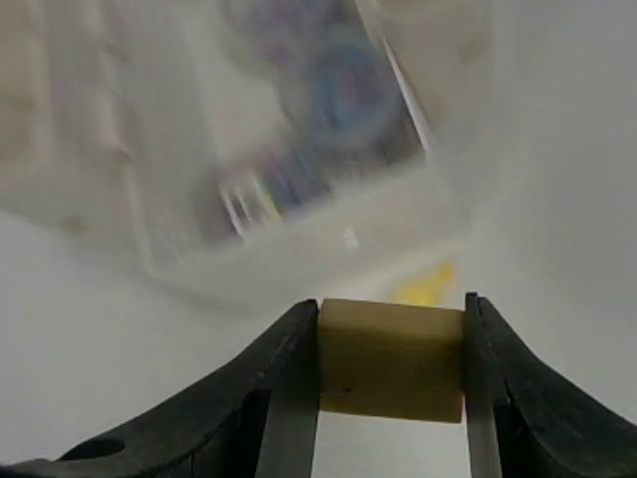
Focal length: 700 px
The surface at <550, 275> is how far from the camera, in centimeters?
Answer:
About 31.6 cm
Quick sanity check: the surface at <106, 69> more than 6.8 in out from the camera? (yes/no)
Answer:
Yes
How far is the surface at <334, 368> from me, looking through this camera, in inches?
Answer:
About 5.5 in
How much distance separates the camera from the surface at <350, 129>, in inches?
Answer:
About 12.6 in
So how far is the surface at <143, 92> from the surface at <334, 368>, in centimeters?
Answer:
About 22.3 cm
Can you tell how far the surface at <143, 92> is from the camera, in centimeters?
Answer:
About 32.4 cm
